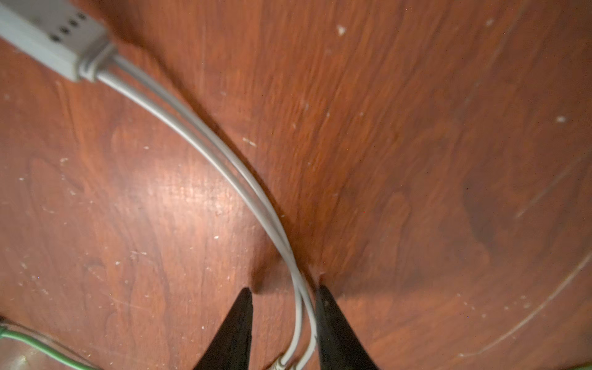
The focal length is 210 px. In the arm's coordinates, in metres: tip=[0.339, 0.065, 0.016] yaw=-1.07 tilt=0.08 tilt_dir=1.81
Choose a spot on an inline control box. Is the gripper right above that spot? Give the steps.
Inline control box: pixel (48, 34)
Going straight down, the gripper lands at: (282, 289)
Offset right in the image ≈ -0.056 m
Offset up in the image ≈ 0.094 m
Image right, in the arm's axes = (cos(yaw), sin(yaw)) = (cos(-1.07), sin(-1.07)) = (0.480, -0.877)
Image up, in the arm's axes = (-sin(yaw), cos(yaw)) = (0.877, 0.480)
Move = offset right · image right + offset up · image up = -0.056 · (0.480, -0.877) + 0.094 · (0.877, 0.480) = (0.056, 0.094) m
New position = tip + move = (0.339, 0.065) + (0.056, 0.094) = (0.395, 0.159) m
Distance to move = √(0.056² + 0.094²) = 0.109 m
Lined up (within 0.02 m)? 0.109 ≥ 0.02, so no
